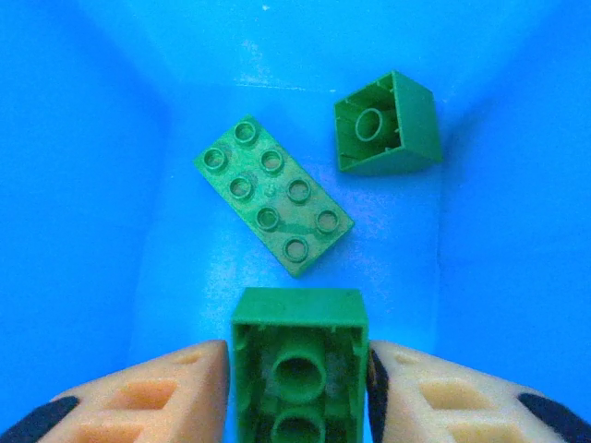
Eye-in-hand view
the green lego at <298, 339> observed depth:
9 cm.
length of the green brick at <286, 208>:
6 cm.
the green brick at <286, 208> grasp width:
3 cm.
